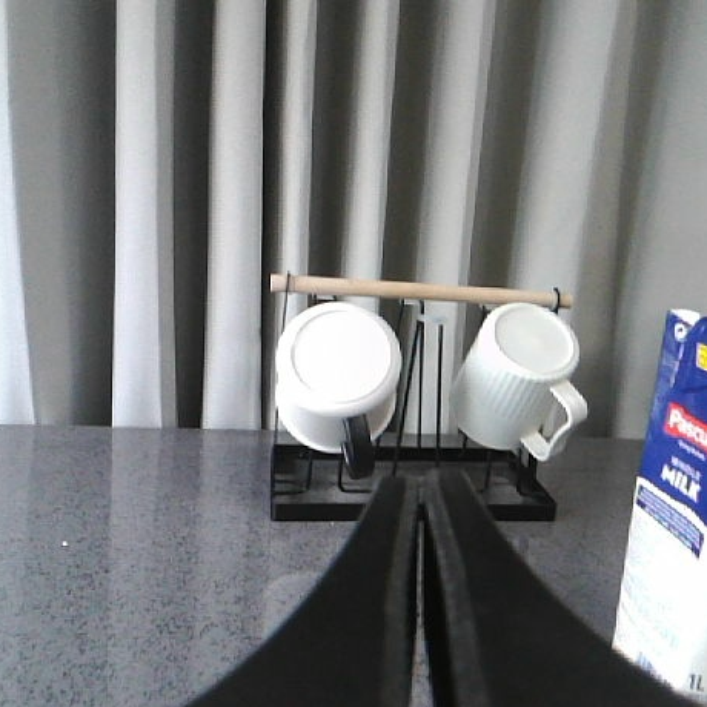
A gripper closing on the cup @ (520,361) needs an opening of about 99 millimeters.
